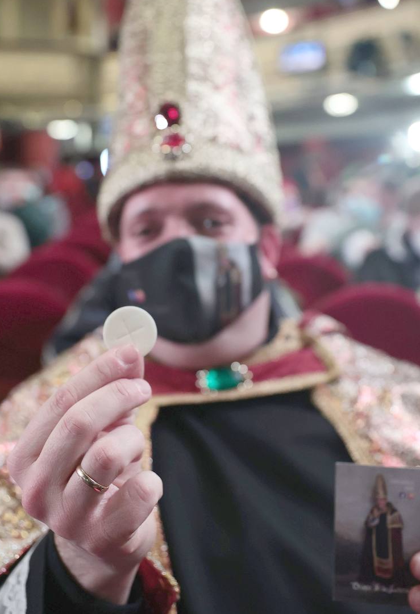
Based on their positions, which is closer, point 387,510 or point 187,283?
point 387,510

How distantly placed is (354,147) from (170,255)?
325 inches

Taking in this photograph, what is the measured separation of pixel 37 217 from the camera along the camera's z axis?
431 cm

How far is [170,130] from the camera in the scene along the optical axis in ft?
3.71

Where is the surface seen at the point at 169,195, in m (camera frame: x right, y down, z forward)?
(-0.07, -0.19, 1.11)

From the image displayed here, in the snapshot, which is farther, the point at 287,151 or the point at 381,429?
the point at 287,151

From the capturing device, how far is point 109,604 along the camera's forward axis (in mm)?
708

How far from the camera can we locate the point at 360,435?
109 cm

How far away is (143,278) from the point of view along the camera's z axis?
1018mm

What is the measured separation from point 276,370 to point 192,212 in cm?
31

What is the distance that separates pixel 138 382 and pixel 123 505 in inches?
4.5

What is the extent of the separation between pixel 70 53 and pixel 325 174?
14.2 feet

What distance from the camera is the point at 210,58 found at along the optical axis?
128 centimetres

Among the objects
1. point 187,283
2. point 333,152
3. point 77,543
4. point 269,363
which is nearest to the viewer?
point 77,543

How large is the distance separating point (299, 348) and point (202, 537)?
44cm

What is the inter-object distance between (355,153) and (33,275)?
22.3 feet

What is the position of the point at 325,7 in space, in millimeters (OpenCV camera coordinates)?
(1632, -4215, 9180)

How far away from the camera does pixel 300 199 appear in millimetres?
5680

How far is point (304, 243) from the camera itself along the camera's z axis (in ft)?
14.2

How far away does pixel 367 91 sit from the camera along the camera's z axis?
8.42m

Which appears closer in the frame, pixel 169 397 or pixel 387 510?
pixel 387 510

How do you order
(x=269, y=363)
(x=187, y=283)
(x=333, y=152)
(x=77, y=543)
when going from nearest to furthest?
(x=77, y=543)
(x=187, y=283)
(x=269, y=363)
(x=333, y=152)

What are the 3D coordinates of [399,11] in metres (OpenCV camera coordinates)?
(2.39, -3.74, 8.24)
